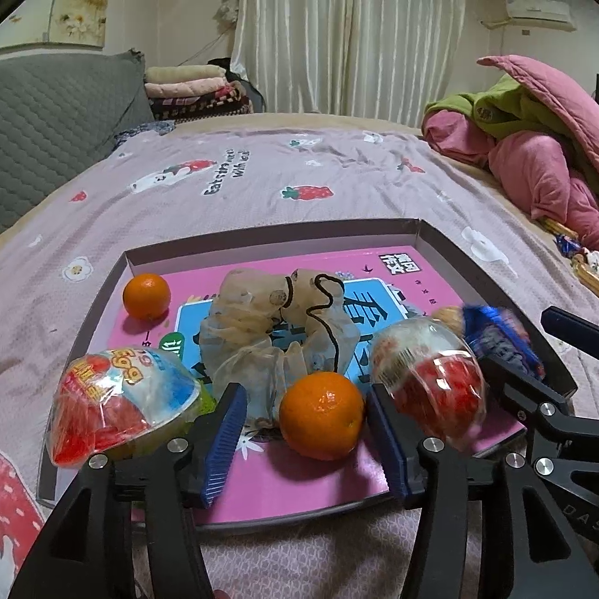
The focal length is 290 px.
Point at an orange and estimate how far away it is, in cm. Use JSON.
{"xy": [322, 410], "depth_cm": 10.6}
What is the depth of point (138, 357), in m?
0.101
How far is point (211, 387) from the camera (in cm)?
14.8
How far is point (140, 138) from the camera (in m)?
0.667
